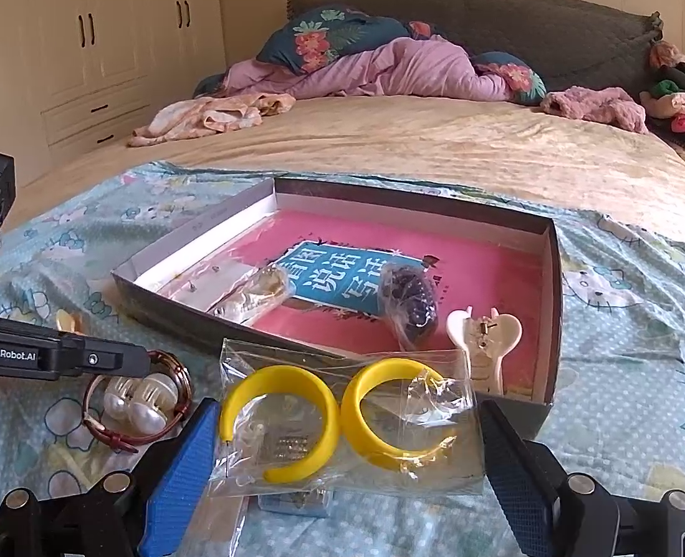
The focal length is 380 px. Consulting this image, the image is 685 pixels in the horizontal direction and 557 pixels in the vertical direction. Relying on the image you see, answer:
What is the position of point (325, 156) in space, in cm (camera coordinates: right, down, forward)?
(-2.9, -20.3, 61.3)

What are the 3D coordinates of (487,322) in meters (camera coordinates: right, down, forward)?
(0.076, 0.022, 0.191)

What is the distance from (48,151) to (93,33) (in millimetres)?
765

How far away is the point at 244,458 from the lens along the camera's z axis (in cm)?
10.6

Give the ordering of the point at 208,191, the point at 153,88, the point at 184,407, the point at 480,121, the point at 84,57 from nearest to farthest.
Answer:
the point at 184,407 < the point at 208,191 < the point at 480,121 < the point at 84,57 < the point at 153,88

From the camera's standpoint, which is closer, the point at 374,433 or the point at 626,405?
the point at 374,433

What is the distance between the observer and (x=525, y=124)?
923 millimetres

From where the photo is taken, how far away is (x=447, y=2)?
1.61 meters

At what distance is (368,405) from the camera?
113mm

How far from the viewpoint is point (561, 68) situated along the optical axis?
1447mm

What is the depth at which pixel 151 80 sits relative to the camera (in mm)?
2109

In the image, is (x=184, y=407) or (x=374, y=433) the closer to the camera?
(x=374, y=433)

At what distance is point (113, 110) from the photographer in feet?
6.33

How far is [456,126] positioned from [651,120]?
4.104 feet

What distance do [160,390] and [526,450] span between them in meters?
0.18

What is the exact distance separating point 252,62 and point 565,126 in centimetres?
117.0

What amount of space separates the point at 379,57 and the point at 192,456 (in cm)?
157.5

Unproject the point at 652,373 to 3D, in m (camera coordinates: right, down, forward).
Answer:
(0.202, 0.058, 0.183)

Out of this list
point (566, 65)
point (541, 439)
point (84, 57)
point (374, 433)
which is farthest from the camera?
point (84, 57)

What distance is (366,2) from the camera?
1808 millimetres

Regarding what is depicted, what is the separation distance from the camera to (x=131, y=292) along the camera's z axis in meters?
0.25

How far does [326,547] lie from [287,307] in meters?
0.17

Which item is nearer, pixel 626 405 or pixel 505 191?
pixel 626 405
